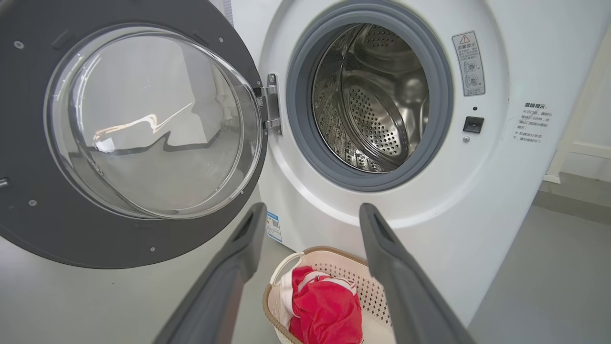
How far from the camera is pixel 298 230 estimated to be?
2.301 ft

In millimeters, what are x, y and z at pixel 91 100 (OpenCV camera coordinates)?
(-315, -135, 338)

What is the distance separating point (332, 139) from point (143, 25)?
1.898ft

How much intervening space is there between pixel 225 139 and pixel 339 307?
1.388ft

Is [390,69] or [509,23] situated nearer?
[509,23]

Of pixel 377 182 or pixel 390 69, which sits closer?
pixel 377 182

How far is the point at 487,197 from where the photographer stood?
1.137ft

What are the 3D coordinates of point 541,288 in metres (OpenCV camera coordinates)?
(0.665, 0.274, 0.620)

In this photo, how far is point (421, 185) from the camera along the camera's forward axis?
42.6 centimetres

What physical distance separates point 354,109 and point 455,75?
1.779ft

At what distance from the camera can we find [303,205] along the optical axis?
2.088 ft

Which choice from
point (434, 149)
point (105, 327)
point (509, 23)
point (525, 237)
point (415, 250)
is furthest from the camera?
point (525, 237)

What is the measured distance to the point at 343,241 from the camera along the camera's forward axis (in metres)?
0.59

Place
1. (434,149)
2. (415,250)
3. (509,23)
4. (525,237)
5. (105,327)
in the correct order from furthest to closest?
(525,237) → (105,327) → (415,250) → (434,149) → (509,23)

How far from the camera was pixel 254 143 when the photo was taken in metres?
0.56

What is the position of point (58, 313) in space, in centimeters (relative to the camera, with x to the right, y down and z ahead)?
(-70.5, 35.1, 63.6)

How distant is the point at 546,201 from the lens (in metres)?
0.92

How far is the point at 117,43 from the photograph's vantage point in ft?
1.11

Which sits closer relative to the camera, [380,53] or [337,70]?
[380,53]

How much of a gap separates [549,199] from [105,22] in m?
1.45

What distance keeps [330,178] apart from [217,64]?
33.4cm

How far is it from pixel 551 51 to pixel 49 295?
1.25 metres

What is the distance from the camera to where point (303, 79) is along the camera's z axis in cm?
52.6
